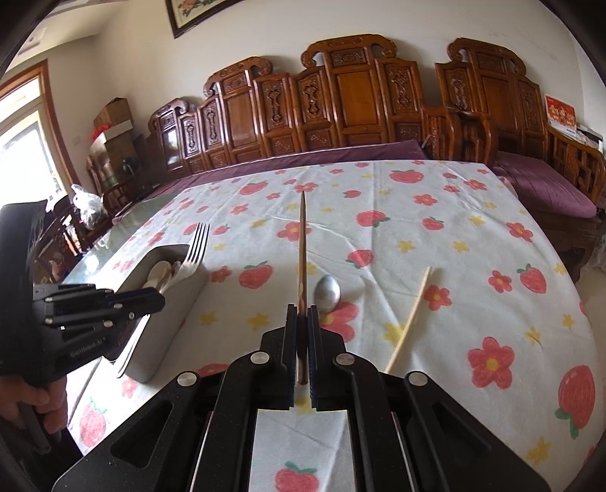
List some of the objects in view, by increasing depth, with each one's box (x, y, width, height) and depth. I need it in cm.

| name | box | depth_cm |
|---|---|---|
| metal spoon | [314, 274, 26, 41] | 25.2 |
| purple seat cushion | [148, 140, 279, 59] | 87.8 |
| carved wooden sofa | [148, 34, 315, 145] | 96.2 |
| carved wooden armchair | [290, 34, 171, 125] | 96.3 |
| carved wooden armchair | [102, 176, 36, 42] | 139.1 |

